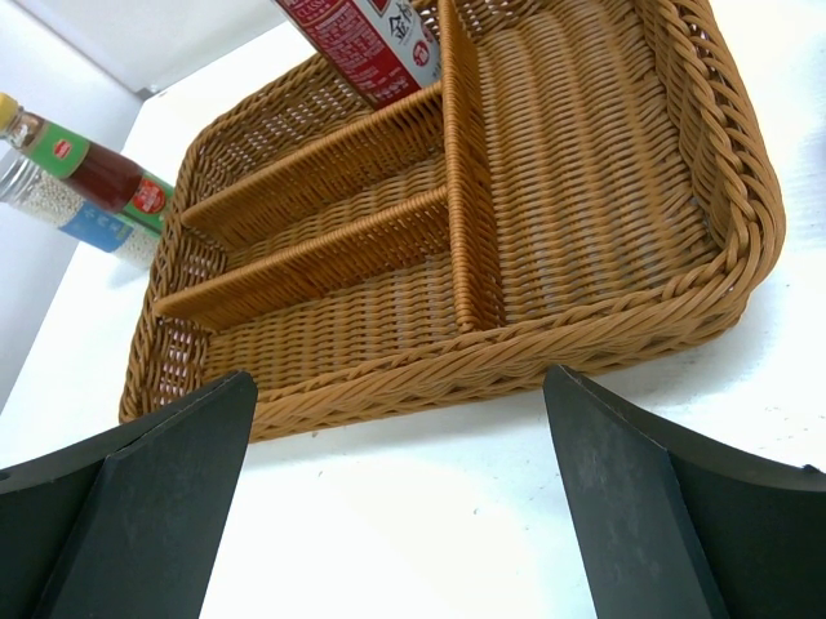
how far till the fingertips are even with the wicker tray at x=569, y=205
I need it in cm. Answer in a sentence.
In the gripper's forward direction, the gap from the tips to the wicker tray at x=569, y=205 measures 14.7 cm.
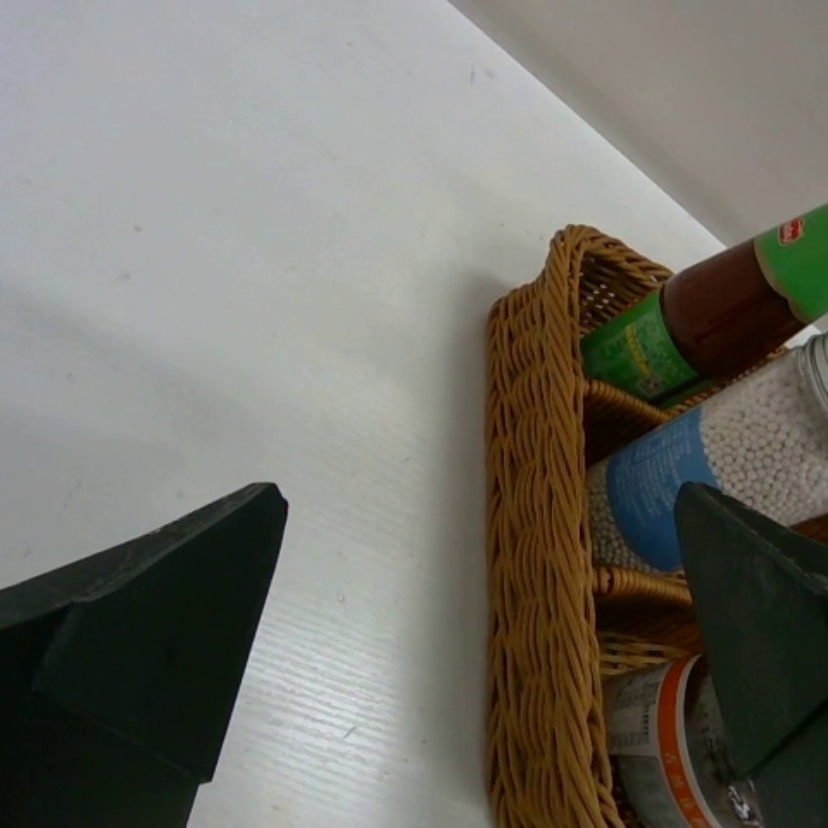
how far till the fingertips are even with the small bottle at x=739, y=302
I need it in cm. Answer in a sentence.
In the gripper's forward direction, the gap from the tips to the small bottle at x=739, y=302 measures 12.7 cm.
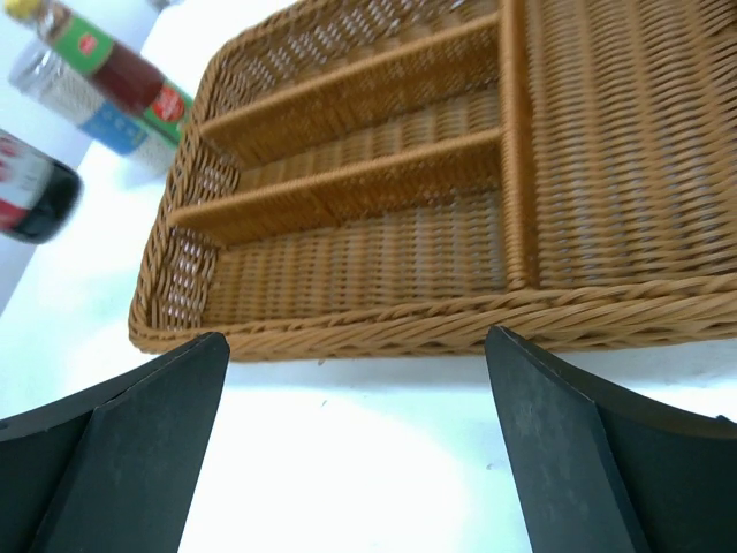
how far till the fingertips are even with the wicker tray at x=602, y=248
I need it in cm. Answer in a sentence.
In the gripper's forward direction, the gap from the tips to the wicker tray at x=602, y=248 measures 7.7 cm.
